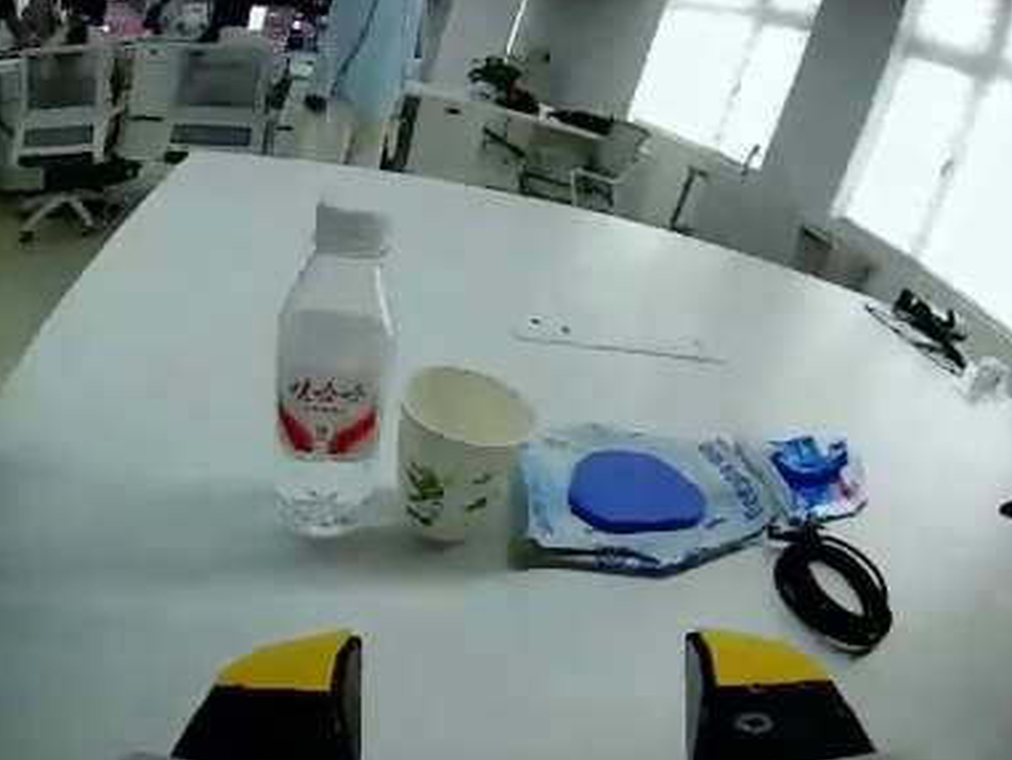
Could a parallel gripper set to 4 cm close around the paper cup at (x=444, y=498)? no
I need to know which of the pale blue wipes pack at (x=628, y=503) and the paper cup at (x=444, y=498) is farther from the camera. the pale blue wipes pack
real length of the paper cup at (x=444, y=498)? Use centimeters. 9.1 cm
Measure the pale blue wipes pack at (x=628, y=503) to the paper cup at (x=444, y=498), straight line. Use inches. 5.5 in
